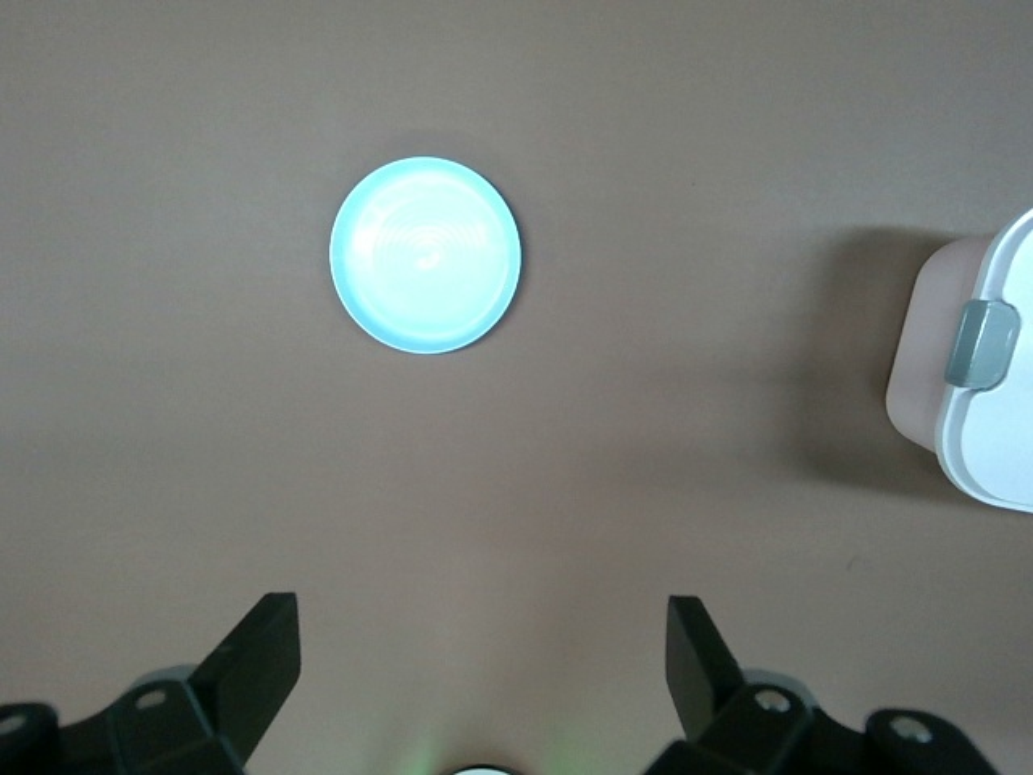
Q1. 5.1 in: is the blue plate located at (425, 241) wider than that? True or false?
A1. true

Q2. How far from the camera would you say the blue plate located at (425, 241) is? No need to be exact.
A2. 24 in

